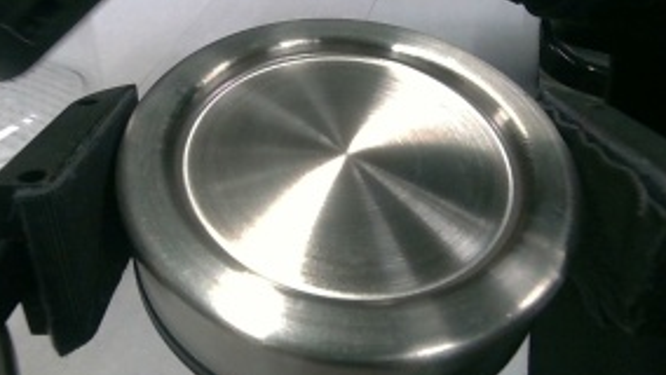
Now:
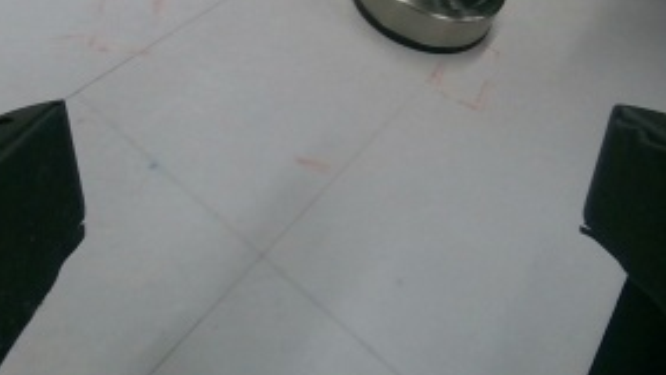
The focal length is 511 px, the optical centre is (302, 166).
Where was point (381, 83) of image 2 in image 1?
out of view
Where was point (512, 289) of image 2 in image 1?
out of view
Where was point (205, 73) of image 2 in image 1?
out of view
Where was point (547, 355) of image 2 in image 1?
out of view
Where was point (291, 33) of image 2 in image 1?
out of view
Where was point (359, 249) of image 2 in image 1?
out of view
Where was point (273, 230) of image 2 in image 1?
out of view
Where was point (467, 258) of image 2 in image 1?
out of view
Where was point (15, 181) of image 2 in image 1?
on the gripper
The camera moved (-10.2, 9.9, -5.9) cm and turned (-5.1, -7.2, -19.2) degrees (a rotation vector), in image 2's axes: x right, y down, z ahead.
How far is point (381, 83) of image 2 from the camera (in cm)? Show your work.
Match in image 1: out of view, so can't triangulate
Depth by eye ≈ 22.1 cm
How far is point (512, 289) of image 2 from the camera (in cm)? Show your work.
Match in image 1: out of view, so can't triangulate
Depth by eye ≈ 18.2 cm
